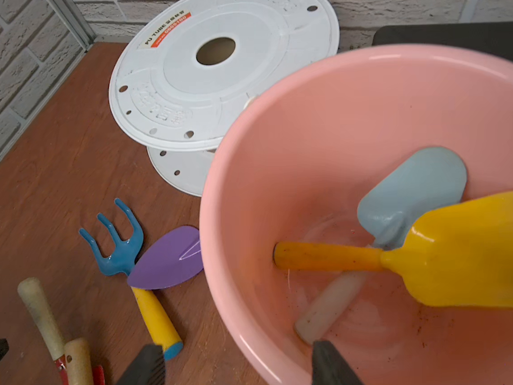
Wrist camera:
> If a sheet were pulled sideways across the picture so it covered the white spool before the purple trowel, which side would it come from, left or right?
right
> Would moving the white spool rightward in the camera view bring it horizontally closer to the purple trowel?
no
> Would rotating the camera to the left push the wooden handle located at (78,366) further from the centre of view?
no
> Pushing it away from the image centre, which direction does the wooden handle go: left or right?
left
